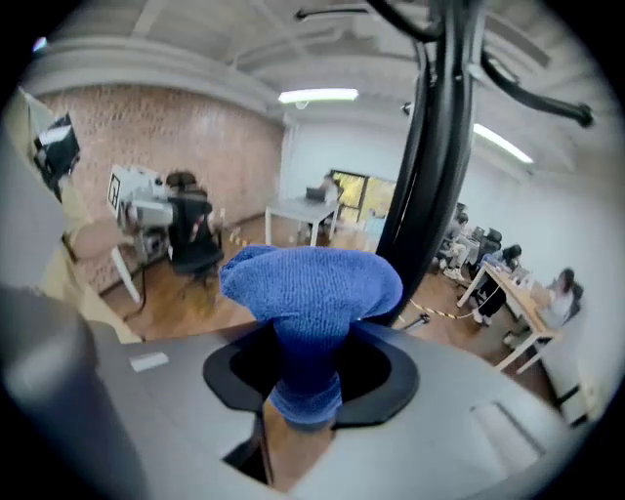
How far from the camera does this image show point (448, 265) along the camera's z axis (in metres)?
2.237

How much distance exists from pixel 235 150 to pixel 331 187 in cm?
196.3

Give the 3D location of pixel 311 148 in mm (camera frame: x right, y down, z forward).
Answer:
(-81, -2419, 3294)

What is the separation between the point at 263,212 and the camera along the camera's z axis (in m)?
3.719

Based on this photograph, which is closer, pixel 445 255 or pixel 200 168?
pixel 200 168

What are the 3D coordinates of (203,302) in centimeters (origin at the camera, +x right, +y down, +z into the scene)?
(-115.5, 59.0, 127.2)

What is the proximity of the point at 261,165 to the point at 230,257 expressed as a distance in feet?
7.547

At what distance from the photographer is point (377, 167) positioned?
3006 mm

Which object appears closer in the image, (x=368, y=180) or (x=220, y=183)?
(x=220, y=183)

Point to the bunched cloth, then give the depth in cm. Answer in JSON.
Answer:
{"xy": [312, 294], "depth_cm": 6.5}

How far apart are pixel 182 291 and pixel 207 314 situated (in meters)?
0.506

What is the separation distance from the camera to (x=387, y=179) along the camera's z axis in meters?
3.047

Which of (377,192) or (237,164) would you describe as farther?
(377,192)

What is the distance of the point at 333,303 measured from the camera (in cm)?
6.6

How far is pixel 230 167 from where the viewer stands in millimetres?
2370

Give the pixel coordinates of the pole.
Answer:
(435, 177)

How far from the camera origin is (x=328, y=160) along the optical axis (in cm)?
330.2

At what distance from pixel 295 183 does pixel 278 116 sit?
1.710m

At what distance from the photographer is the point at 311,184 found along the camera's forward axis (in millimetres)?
3734
